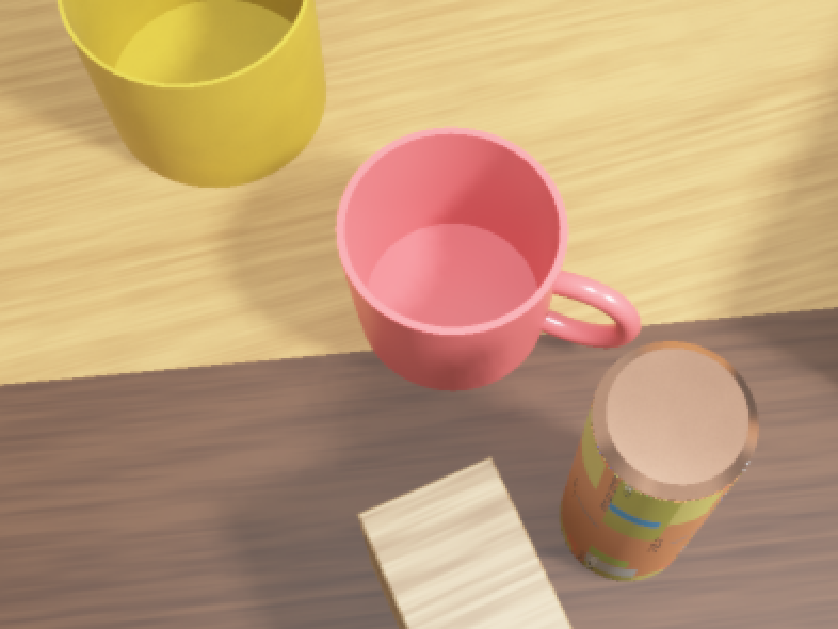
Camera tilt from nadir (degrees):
23
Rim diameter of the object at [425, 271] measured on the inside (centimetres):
8.2
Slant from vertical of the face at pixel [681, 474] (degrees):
88
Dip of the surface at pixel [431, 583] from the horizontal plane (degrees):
0
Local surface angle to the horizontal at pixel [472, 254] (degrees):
0
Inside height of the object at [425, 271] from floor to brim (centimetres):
6.9
